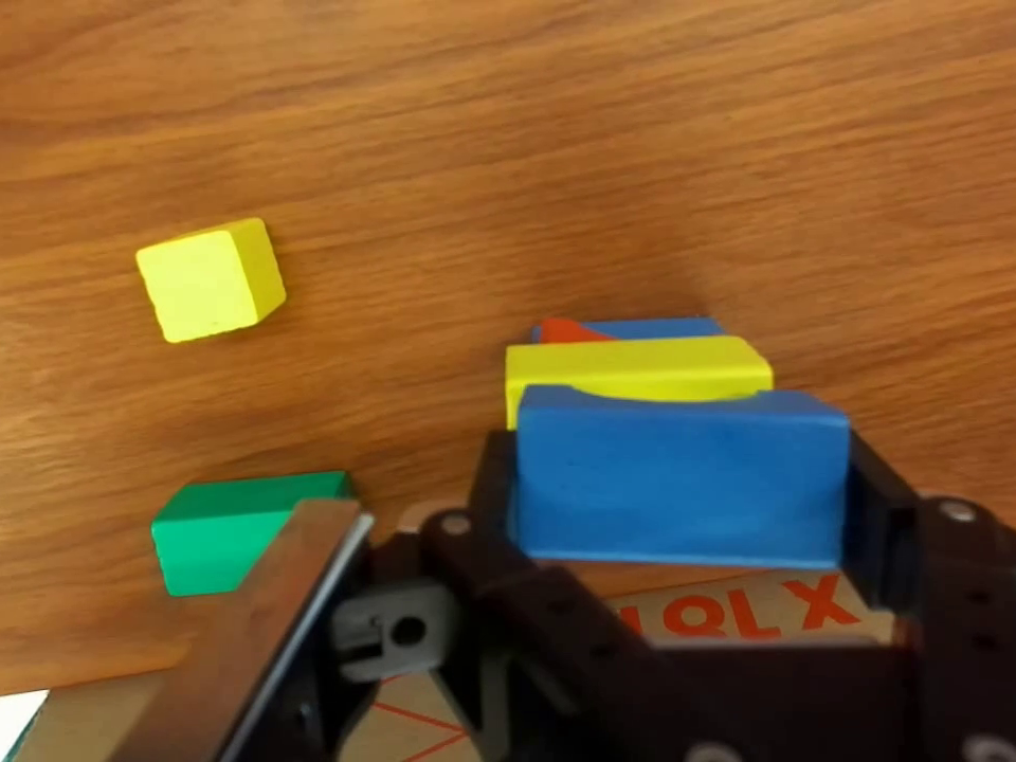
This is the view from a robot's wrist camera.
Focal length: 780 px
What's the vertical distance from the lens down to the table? About 10.2 inches.
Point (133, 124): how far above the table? About 0.0 inches.
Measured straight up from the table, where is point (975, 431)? About 0.0 inches.
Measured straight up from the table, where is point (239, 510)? About 1.1 inches.
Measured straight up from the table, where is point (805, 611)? About 0.7 inches.
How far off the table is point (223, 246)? About 1.3 inches.
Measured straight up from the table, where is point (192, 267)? About 1.3 inches.
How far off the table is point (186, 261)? About 1.3 inches.
